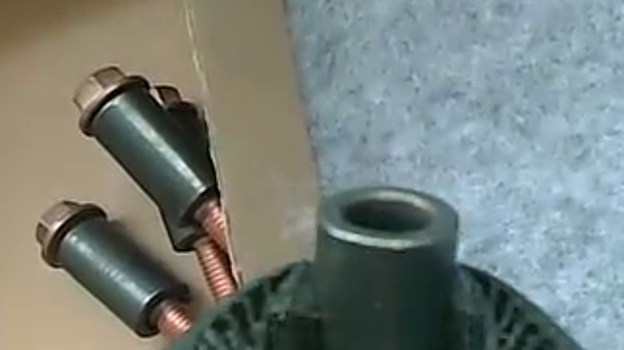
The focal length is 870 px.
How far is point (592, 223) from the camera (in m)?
0.205
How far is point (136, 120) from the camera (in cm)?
21.8
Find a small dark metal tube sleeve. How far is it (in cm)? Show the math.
Location: (89, 246)
Edge pixels: (93, 294), (136, 245)
Apparent size = √((136 − 93)² + (294 − 245)²) = 65 px
Actual size ≈ 1.7 cm
Distance = focal length × actual size / apparent size = 870 × 1.7 / 65 = 22.8 cm
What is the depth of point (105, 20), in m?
0.270
